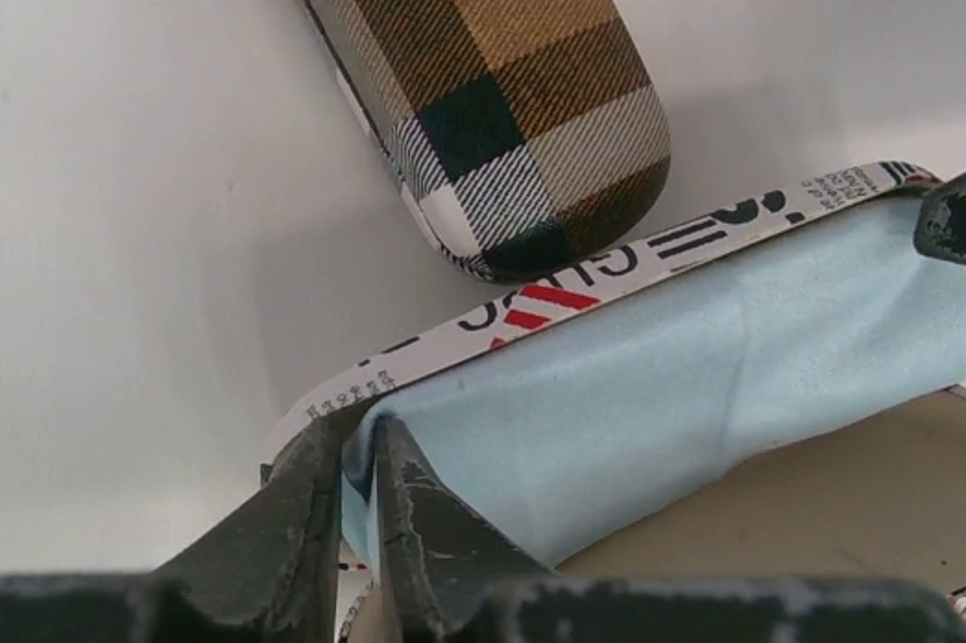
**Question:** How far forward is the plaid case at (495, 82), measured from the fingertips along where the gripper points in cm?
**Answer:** 6.7 centimetres

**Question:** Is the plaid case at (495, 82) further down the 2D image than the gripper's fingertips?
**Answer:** no

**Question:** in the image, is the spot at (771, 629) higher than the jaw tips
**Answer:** no

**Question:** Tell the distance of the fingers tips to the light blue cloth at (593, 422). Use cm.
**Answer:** 5.1 centimetres

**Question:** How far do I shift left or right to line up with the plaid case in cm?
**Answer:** right 2.9 centimetres

